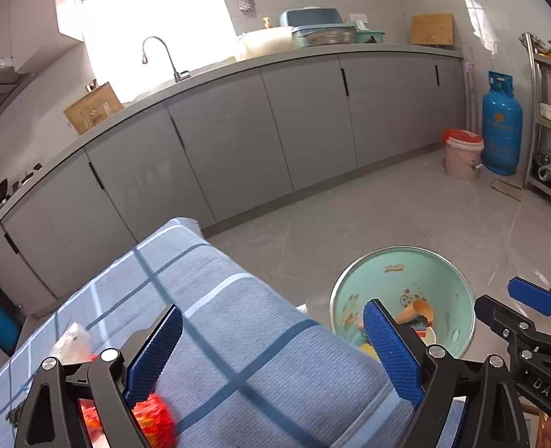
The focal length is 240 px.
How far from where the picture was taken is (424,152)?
1421mm

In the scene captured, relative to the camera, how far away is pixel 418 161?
1.378 meters

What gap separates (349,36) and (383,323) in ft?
4.638

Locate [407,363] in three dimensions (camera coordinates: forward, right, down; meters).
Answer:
(0.065, 0.046, 0.048)

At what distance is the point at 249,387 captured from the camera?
0.161 meters

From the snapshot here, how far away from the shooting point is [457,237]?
821mm

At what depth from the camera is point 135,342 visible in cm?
7.3

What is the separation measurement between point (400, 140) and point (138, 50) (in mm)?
1733

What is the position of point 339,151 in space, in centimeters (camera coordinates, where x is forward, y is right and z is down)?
(122.1, 34.1, -38.8)

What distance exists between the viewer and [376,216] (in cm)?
106.5

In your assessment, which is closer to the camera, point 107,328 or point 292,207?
point 107,328

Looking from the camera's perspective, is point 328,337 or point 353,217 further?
point 353,217

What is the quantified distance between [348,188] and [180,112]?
0.942 meters

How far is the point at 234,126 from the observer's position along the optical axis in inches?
39.11

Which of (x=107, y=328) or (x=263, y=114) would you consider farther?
(x=263, y=114)

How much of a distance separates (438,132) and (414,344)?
6.068 feet

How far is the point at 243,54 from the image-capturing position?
0.938 m

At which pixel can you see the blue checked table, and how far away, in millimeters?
(258,334), 203 millimeters
